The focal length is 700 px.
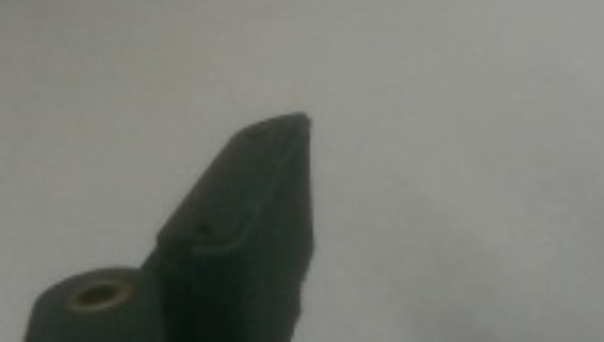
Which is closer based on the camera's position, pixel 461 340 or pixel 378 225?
pixel 461 340

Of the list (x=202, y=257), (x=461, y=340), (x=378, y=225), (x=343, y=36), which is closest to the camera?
(x=202, y=257)

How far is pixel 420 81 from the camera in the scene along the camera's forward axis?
0.20 m

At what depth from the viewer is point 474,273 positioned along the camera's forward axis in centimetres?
15.7

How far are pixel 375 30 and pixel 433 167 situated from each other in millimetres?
56

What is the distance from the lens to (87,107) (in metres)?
0.21

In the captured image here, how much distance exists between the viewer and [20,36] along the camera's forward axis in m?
0.23

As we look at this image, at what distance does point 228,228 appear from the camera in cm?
7.5

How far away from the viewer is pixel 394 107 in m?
0.19

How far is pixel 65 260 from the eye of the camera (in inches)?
7.04

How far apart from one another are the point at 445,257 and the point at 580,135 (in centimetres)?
5.1

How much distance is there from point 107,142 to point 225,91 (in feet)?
0.11

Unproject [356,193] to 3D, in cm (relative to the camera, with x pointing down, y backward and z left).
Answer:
(0.5, -17.6, -1.4)

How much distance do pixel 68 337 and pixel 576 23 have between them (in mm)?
180

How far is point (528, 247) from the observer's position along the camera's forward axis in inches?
6.24

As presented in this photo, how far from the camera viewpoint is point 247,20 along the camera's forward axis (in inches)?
8.80

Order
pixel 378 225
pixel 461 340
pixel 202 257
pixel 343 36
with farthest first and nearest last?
pixel 343 36 → pixel 378 225 → pixel 461 340 → pixel 202 257

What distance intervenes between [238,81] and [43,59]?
64 mm

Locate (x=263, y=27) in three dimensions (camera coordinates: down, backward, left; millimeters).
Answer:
(-45, -221, 11)

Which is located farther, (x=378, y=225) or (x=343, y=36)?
(x=343, y=36)

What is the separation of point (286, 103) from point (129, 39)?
0.196 feet

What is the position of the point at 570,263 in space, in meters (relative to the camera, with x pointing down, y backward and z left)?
(0.022, -0.154, -0.062)
